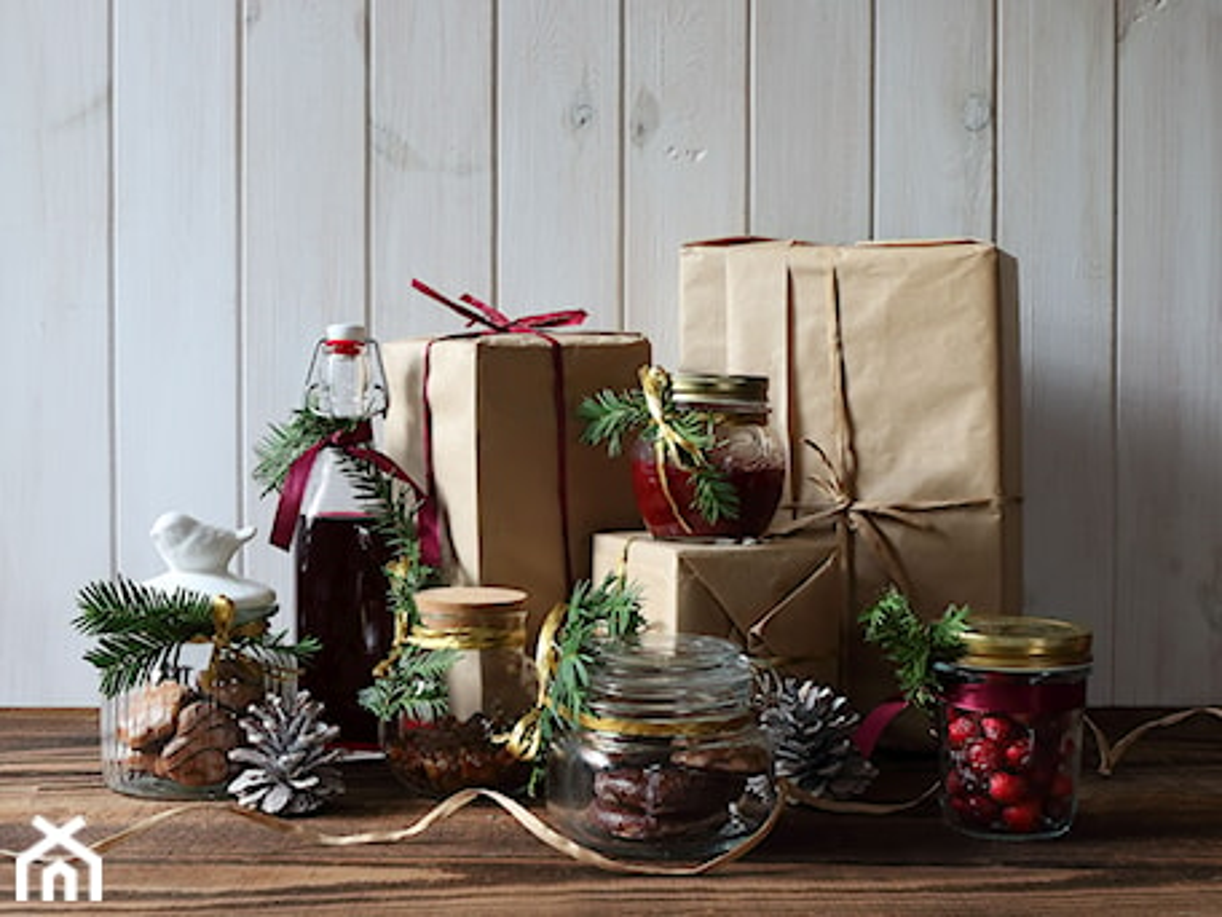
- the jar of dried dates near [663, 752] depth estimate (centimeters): 124.2
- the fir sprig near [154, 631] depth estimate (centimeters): 133.1
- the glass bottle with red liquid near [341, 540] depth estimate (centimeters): 143.3
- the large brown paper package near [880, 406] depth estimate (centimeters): 143.5
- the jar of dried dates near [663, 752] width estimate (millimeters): 122
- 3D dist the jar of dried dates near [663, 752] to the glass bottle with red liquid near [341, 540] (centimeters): 28.7
